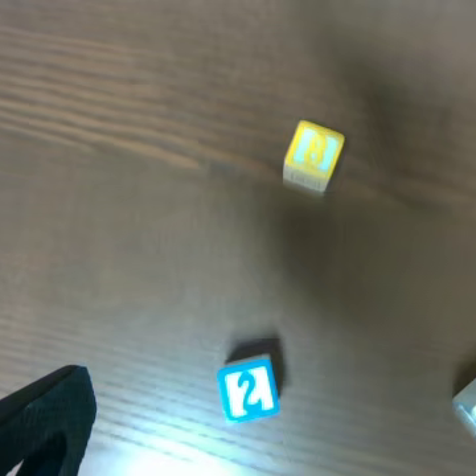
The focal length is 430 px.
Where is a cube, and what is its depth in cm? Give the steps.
Pixel: (314, 152)
Opposite edges: (301, 186), (323, 127)
Size in the image = √((323 - 301)² + (186 - 127)²) = 63 px
Real size ≈ 4.0 cm
Depth = focal length × real size / size in the image = 430 × 4.0 / 63 = 27.3 cm
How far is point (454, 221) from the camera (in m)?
0.289
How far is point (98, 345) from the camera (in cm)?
26.7
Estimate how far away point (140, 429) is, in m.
0.259
